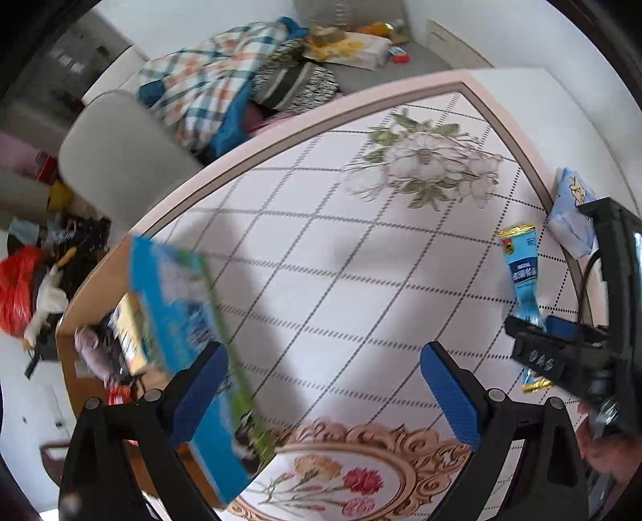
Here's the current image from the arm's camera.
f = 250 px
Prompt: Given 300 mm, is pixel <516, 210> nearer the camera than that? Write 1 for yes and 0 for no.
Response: 1

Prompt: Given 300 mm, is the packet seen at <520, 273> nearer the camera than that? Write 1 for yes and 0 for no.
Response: 1

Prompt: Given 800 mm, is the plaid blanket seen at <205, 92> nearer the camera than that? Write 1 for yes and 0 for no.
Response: 1

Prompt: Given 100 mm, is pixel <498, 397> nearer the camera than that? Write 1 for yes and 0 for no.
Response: 1

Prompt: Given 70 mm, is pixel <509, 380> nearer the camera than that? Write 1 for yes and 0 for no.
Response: 0

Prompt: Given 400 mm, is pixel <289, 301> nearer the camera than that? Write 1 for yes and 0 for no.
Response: 1

